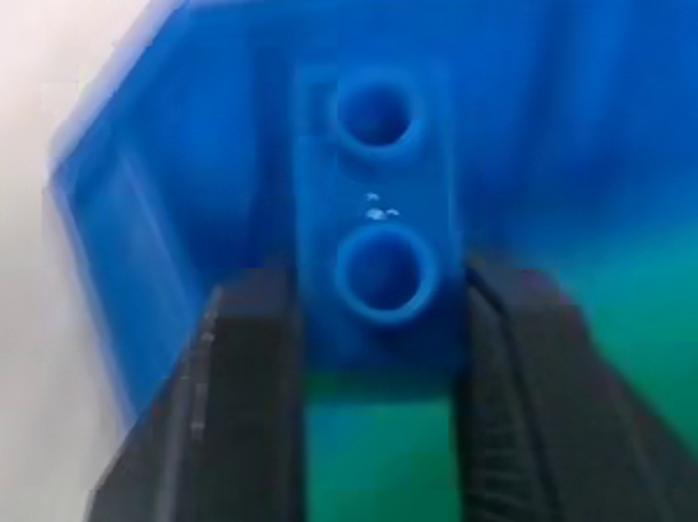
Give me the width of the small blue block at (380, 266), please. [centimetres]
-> 1.6 centimetres
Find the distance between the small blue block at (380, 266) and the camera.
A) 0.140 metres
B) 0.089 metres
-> B
